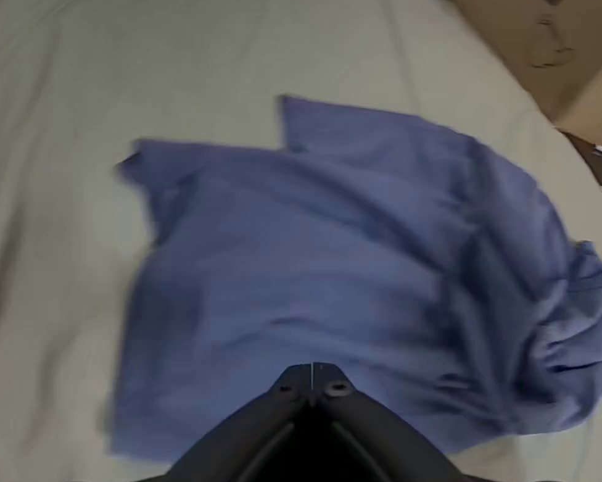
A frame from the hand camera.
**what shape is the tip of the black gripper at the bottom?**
it's roughly a triangle that narrows to a point at the top.

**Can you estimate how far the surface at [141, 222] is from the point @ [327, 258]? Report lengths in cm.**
Looks like 13.1 cm.

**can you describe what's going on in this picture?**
a piece of blue fabric is spread out on a pale, slightly wrinkled cloth, with its right side bunched up. a dark gripper pokes in from the bottom edge, and part of a brown, cardboard-like object shows in the top right corner. the picture is a bit blurry.

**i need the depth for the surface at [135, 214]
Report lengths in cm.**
About 22.5 cm.

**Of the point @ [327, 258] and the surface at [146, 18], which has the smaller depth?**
The point @ [327, 258], by the look of it.

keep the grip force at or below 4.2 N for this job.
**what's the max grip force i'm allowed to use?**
4.2 N

